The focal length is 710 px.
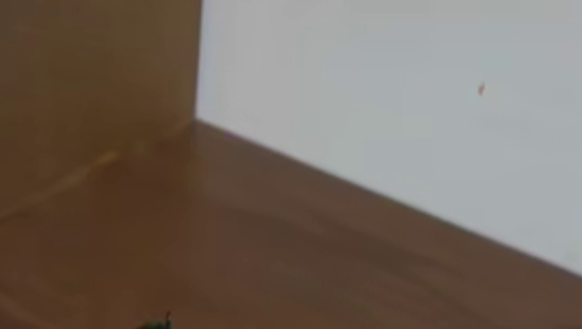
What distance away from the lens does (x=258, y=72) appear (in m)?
0.84

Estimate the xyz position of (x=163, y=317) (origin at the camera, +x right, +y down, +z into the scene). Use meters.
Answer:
(-0.101, 0.126, 0.632)

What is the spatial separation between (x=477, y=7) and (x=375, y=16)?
114 millimetres

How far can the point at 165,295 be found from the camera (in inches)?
25.68

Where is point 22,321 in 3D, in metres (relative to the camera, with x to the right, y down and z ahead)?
(-0.205, 0.122, 0.619)

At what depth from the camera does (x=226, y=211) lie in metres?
0.76

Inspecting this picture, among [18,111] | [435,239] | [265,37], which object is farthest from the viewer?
[265,37]

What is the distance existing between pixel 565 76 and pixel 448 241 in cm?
21.8

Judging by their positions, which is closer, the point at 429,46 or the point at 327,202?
the point at 429,46

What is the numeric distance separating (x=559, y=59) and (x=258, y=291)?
356mm

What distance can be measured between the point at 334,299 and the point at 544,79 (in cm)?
29.2

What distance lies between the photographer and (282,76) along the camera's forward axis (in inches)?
32.58

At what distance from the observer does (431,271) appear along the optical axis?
704mm

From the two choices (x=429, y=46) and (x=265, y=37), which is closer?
(x=429, y=46)

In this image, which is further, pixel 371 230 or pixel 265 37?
pixel 265 37

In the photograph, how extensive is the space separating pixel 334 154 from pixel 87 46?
0.935ft

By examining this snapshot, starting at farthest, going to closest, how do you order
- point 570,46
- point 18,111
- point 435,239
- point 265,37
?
1. point 265,37
2. point 435,239
3. point 18,111
4. point 570,46

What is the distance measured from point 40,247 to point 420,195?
0.38m

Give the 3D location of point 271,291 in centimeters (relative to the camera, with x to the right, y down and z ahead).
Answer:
(-1.4, 11.4, 66.6)

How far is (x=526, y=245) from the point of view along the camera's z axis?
0.74m

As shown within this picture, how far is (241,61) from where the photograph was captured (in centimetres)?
85.0

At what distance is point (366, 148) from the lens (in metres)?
0.80

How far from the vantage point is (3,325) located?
61.4 cm
